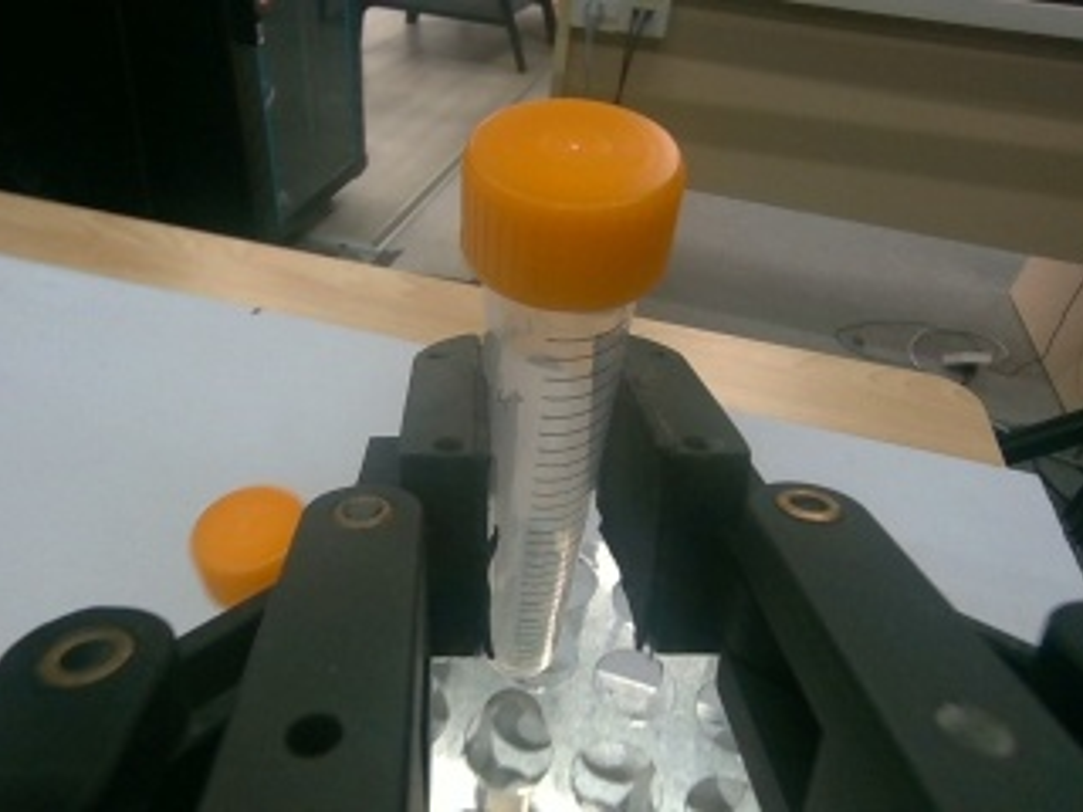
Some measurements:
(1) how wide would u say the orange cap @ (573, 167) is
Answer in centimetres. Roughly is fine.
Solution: Just about 2 centimetres.
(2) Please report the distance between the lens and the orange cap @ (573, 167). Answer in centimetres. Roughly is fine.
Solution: Around 6 centimetres.
